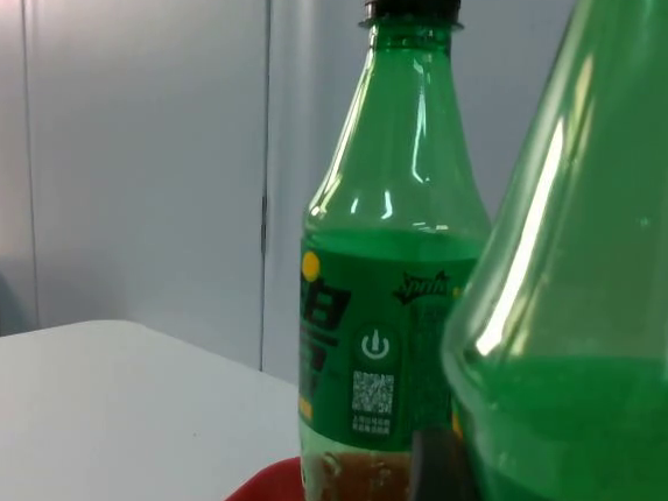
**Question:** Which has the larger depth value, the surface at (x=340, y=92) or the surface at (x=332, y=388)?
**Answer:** The surface at (x=340, y=92).

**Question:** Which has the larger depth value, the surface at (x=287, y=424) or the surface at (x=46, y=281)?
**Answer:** The surface at (x=46, y=281).

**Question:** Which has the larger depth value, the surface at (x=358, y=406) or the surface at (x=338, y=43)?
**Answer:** The surface at (x=338, y=43).

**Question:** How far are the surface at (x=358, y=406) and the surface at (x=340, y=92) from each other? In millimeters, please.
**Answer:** Roughly 300 millimeters.

